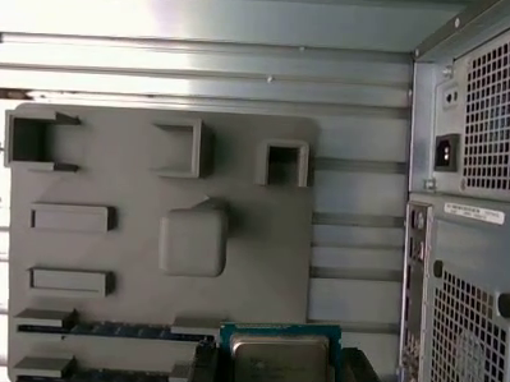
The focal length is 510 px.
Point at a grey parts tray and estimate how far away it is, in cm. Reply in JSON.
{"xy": [105, 212], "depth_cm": 35.3}
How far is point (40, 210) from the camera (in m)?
0.355
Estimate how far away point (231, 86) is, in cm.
36.5
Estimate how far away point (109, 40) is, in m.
0.364
